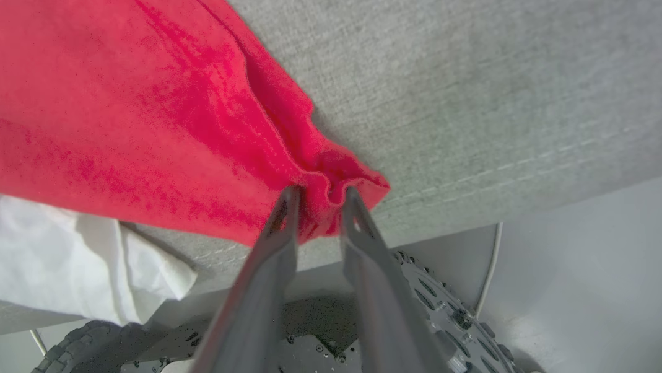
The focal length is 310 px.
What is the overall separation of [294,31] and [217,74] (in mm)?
28

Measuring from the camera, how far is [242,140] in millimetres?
105

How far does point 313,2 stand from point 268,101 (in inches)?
1.31

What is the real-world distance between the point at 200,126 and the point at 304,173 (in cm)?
4.1

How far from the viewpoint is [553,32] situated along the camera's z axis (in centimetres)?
9.1

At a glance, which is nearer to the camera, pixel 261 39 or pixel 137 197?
pixel 261 39

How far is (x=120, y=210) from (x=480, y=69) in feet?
0.477

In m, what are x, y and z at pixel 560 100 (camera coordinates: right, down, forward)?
(0.075, -0.028, 0.100)

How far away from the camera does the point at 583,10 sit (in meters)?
0.087

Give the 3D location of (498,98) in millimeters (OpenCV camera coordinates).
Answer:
(55, -29, 101)

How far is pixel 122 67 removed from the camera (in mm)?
98

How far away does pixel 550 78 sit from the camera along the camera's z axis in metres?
0.097

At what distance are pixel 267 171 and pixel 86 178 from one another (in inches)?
3.12

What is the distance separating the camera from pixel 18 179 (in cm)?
12.0

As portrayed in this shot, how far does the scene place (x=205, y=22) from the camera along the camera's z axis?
0.089 meters

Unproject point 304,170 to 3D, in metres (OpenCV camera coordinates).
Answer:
(-0.009, -0.006, 0.104)

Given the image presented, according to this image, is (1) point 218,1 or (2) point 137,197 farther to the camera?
(2) point 137,197

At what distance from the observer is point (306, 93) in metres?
0.099

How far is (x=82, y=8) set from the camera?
0.089 m
